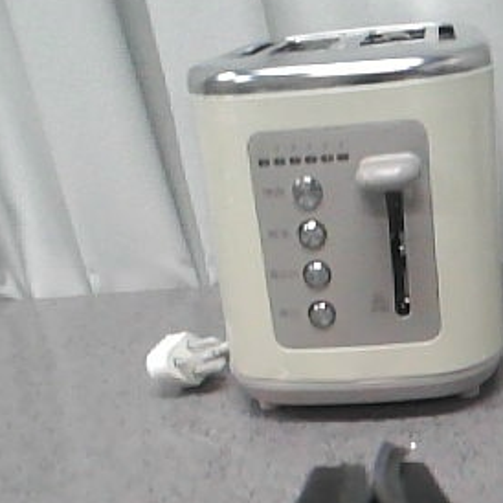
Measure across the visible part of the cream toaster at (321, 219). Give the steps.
Physical size ~ 13.9 cm
Edge pixels: (213, 229), (497, 203)
Size in the image = sqrt((497 - 213)**2 + (229 - 203)**2) = 285 px
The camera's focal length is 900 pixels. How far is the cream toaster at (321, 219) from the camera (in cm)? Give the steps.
Depth = focal length * physical size / size in the image = 900 * 13.9 / 285 = 43.9 cm
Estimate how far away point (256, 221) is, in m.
0.430
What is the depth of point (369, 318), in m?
0.442
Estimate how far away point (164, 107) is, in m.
0.681
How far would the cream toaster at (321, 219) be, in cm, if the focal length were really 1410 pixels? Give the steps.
Depth = focal length * physical size / size in the image = 1410 * 13.9 / 285 = 68.8 cm
